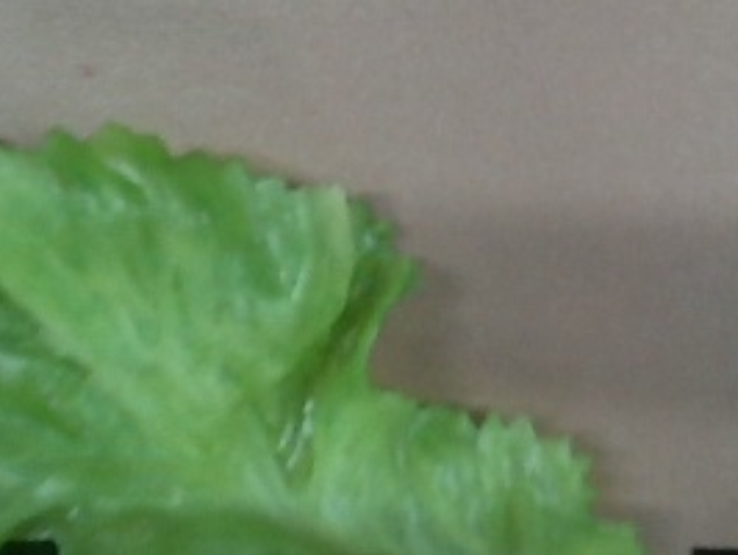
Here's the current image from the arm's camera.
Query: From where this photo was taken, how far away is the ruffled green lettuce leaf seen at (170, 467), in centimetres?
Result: 17.0 centimetres
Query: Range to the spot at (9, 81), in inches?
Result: 6.8 inches
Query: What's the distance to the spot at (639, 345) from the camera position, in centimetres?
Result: 17.4 centimetres
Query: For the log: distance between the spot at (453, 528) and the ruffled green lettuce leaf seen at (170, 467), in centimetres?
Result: 4.5 centimetres
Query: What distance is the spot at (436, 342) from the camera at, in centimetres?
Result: 17.5 centimetres
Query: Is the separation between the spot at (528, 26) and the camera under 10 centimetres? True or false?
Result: false
